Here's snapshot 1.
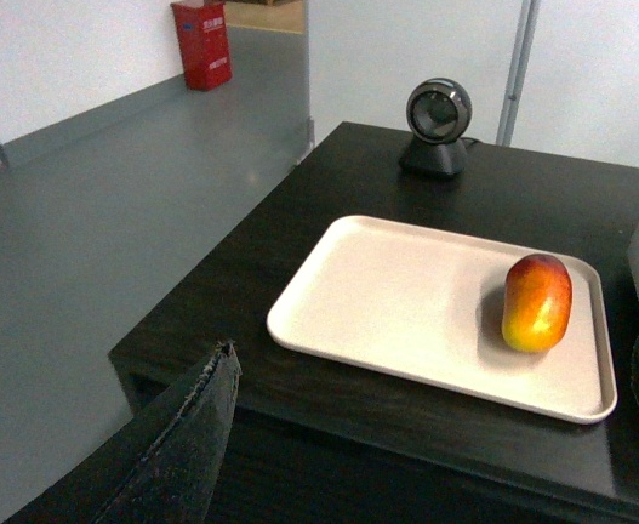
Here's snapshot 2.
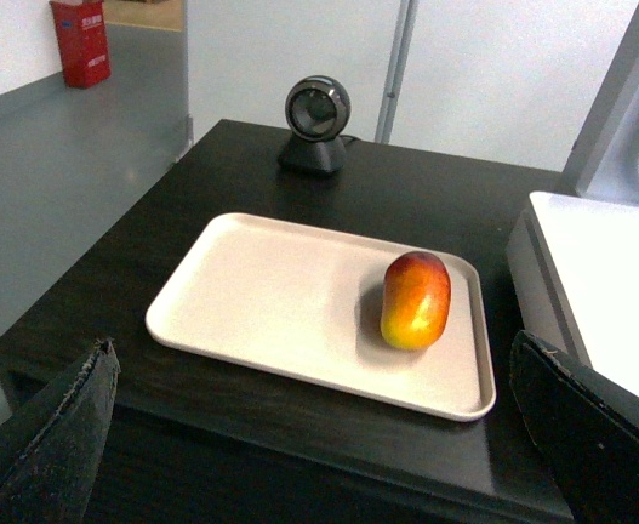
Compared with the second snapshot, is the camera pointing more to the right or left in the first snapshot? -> left
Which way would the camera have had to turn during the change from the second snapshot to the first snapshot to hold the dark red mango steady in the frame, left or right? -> right
